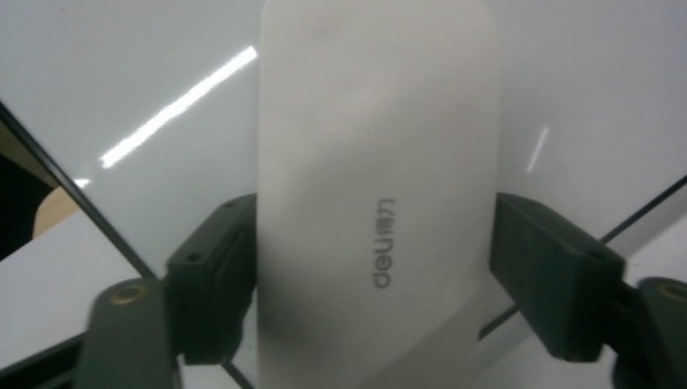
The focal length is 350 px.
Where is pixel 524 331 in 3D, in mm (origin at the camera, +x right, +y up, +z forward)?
(76, -58, 148)

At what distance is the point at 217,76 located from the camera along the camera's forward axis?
10.2 cm

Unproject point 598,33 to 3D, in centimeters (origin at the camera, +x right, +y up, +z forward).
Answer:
(8.7, 5.5, 11.9)

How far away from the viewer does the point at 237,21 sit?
0.094 m

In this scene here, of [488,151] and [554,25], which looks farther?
[554,25]

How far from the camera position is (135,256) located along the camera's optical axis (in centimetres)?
10.6

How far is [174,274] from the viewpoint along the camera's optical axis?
67mm

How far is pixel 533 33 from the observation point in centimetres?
11.5

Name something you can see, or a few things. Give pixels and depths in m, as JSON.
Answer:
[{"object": "eraser", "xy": [376, 195], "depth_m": 0.090}]

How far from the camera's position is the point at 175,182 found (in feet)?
0.341

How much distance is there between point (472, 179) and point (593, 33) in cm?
7.7

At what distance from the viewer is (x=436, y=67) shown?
0.292 feet

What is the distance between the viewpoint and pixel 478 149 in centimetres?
9.2

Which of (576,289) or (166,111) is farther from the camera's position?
(166,111)

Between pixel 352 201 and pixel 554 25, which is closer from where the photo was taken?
pixel 352 201

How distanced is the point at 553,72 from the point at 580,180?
40 millimetres

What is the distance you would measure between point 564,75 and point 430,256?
83 millimetres

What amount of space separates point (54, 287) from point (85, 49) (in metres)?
0.245
